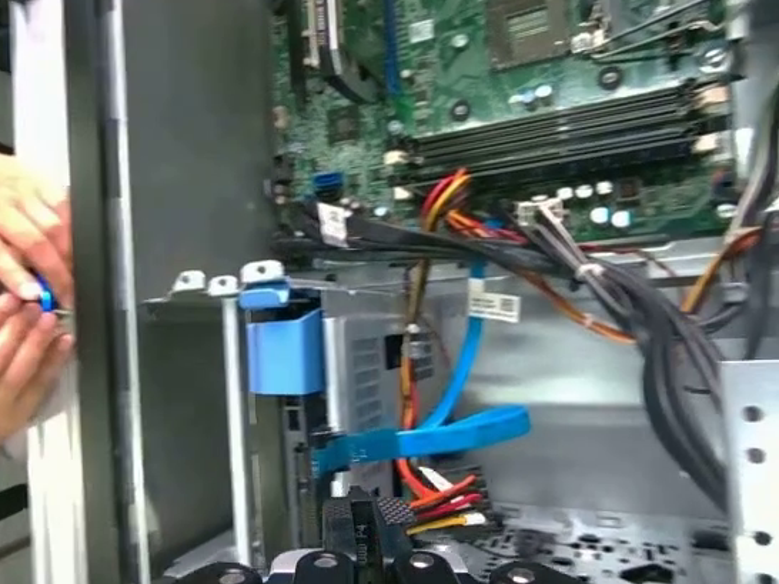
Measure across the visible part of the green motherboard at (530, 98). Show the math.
Actual size: about 24.6 cm
Endpoints: (274, 98), (728, 98)
Apparent size = 728 - 274 = 454 px
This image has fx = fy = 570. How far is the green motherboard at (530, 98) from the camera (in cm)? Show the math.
Depth = focal length * actual size / apparent size = 570 * 24.6 / 454 = 30.9 cm
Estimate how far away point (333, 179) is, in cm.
34.2
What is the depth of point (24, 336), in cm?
44.3
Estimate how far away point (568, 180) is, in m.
0.280
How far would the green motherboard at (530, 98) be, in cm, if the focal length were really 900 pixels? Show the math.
Depth = focal length * actual size / apparent size = 900 * 24.6 / 454 = 48.8 cm
